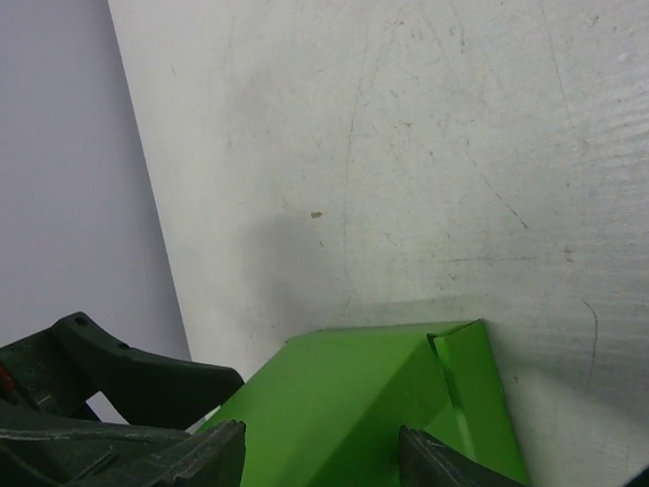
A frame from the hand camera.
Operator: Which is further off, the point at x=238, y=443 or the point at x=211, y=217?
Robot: the point at x=211, y=217
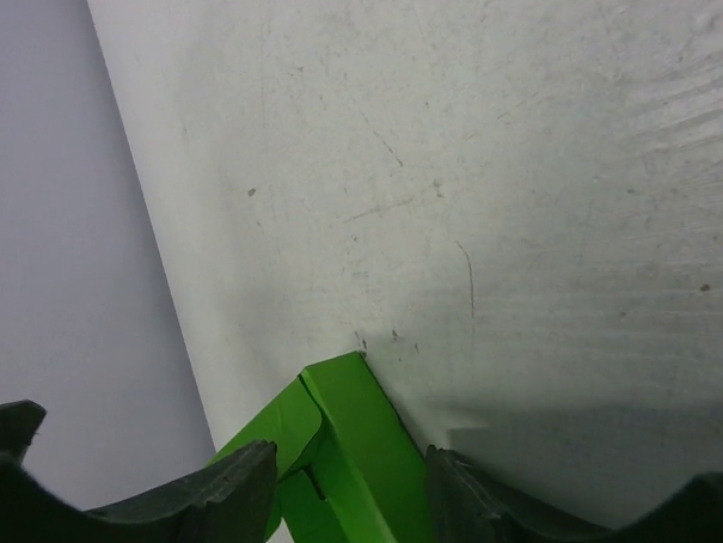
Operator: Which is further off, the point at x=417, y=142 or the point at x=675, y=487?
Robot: the point at x=417, y=142
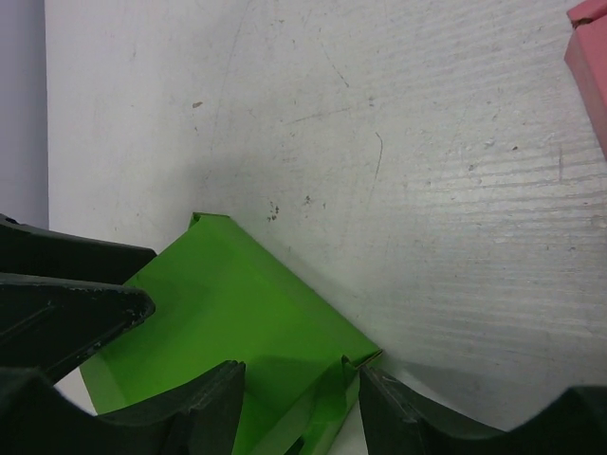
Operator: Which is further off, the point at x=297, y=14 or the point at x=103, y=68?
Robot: the point at x=103, y=68
